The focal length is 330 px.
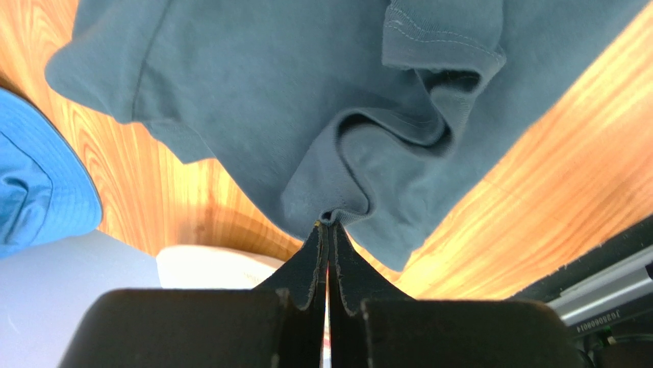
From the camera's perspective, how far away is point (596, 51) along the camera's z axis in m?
0.130

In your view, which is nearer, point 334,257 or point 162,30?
point 334,257

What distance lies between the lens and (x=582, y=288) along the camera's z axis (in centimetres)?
23.8

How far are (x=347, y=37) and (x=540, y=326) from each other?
15.5cm

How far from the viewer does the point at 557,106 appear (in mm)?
153

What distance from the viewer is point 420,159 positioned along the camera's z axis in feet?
0.577

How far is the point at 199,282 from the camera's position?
29.5 cm

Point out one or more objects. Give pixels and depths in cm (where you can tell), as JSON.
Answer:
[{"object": "cloth", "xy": [329, 216]}, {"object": "fabric", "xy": [306, 76], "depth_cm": 17.7}]

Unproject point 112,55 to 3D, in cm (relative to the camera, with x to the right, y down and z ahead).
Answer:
(-11.0, -6.6, 16.5)

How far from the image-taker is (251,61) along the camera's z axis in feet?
0.581

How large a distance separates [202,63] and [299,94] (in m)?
0.055

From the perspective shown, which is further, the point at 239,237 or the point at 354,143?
the point at 239,237

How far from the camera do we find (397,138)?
0.172 m

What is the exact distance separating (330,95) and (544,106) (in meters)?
0.103

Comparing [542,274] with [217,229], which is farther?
[217,229]

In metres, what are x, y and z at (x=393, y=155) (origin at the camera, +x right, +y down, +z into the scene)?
(0.034, -0.017, 0.181)

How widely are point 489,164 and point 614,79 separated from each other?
0.203ft

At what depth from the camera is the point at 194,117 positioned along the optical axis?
207mm
